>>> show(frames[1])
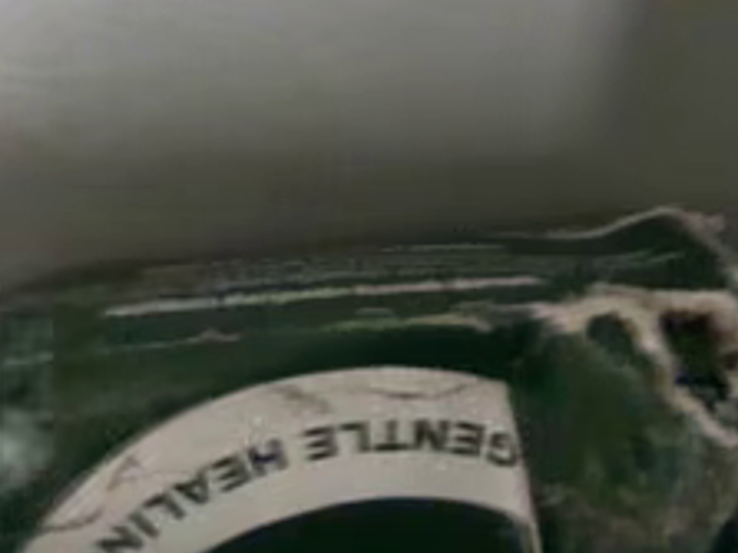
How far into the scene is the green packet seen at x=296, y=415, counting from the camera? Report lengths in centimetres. 7.2 centimetres
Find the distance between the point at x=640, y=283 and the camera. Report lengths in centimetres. 8.0 centimetres
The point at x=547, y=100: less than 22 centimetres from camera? yes
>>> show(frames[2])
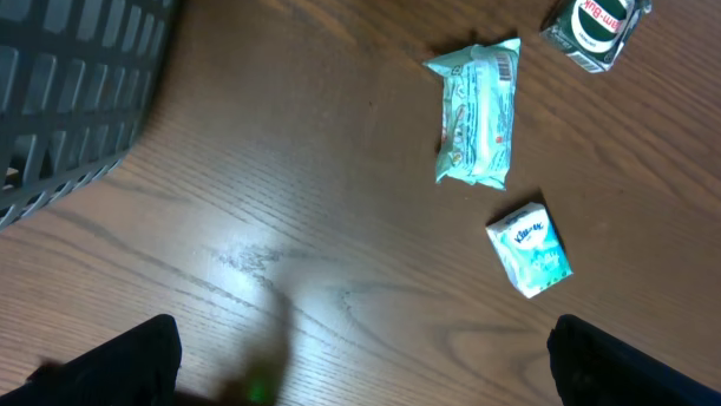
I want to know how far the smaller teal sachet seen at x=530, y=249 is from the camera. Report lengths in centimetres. 34.0 centimetres
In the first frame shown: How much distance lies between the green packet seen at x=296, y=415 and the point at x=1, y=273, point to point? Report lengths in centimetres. 3.4 centimetres
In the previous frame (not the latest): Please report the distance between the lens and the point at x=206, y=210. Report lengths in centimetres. 9.0 centimetres
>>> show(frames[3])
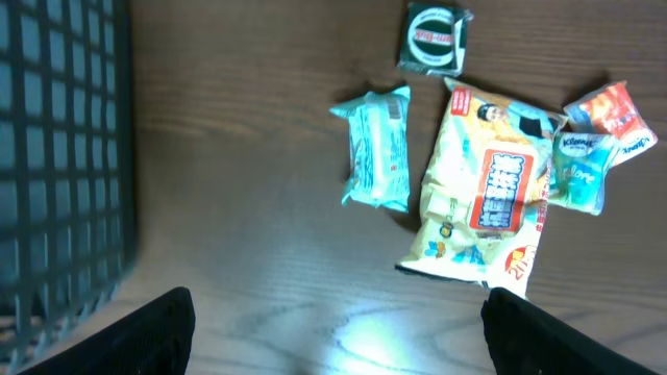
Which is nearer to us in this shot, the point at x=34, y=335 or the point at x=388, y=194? the point at x=34, y=335
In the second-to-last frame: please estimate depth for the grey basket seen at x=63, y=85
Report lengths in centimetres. 17.4 centimetres
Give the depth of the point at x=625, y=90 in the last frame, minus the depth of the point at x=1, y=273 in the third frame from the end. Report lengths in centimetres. 26.2 centimetres
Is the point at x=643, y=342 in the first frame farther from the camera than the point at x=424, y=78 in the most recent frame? no
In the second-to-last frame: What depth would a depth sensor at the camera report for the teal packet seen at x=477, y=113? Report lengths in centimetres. 30.7 centimetres
